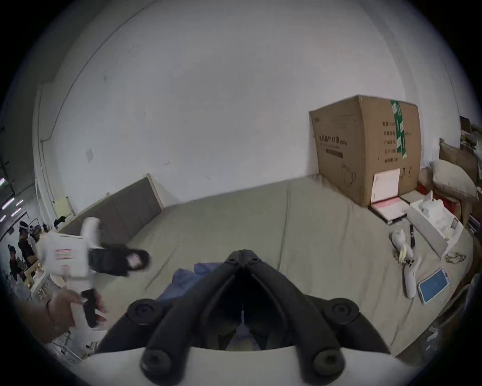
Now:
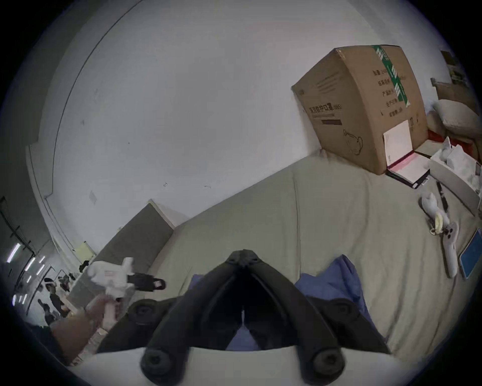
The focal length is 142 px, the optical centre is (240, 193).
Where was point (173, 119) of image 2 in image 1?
[194, 106]
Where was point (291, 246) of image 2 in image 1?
[276, 245]
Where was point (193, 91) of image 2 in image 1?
[221, 87]
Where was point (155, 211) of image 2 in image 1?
[149, 187]
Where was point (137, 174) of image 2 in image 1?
[143, 146]
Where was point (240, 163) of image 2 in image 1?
[243, 165]
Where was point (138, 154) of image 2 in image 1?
[150, 128]
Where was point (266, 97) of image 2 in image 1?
[284, 114]
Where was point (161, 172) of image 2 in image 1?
[166, 151]
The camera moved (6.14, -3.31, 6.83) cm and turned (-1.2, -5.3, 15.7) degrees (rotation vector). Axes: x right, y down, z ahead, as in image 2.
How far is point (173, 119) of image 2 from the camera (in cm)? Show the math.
In image 1: (194, 106)
Lens distortion: too large to triangulate
Depth by eye ≈ 91.0 cm
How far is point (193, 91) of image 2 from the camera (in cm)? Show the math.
In image 1: (221, 87)
Lens distortion: too large to triangulate
Depth by eye ≈ 81.6 cm
